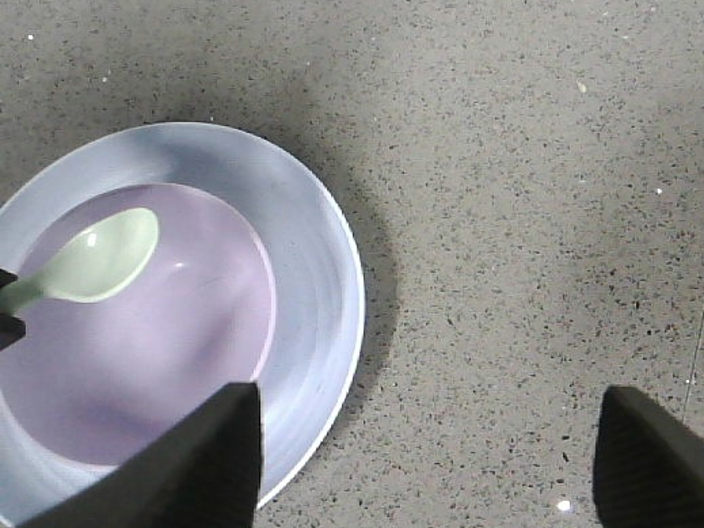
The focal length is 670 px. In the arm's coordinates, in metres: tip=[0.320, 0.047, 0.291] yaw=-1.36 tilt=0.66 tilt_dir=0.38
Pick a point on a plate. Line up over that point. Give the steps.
Plate: pixel (300, 224)
Spot straight below the gripper: (481, 449)
Error right in the picture ≈ -0.099 m
Error up in the picture ≈ 0.119 m
Picture right, in the arm's axes = (cos(yaw), sin(yaw)) = (cos(-1.36), sin(-1.36)) = (0.209, -0.978)
Picture up, in the arm's axes = (-sin(yaw), cos(yaw)) = (0.978, 0.209)
Move = error right * picture right + error up * picture up = -0.099 * (0.209, -0.978) + 0.119 * (0.978, 0.209) = (0.096, 0.122) m
Goal = tip + move = (0.320, 0.047) + (0.096, 0.122) = (0.416, 0.169) m
Length of the move = sqrt(0.096^2 + 0.122^2) = 0.155 m
Lined up already (within 0.02 m)? 0.155 >= 0.02, so no
